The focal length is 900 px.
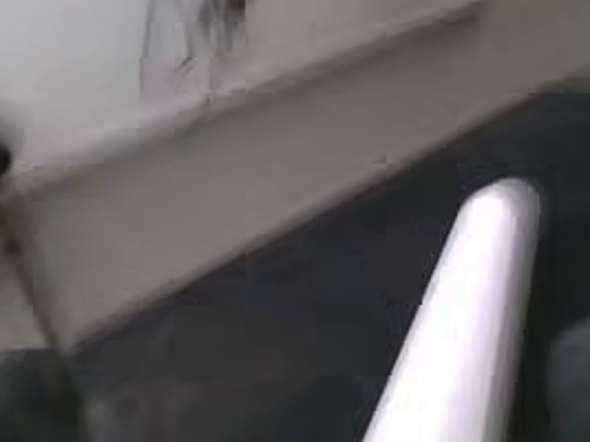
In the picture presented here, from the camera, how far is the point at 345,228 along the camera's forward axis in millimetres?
371

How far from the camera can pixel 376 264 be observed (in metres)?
0.35

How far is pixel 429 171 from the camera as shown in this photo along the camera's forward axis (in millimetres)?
414

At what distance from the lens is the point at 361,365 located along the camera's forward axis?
0.31m

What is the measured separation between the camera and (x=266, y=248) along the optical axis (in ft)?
1.18

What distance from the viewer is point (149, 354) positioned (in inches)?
11.99

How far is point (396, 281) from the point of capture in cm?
34.5

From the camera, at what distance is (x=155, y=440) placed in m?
0.27

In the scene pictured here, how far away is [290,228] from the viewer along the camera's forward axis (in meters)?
0.37
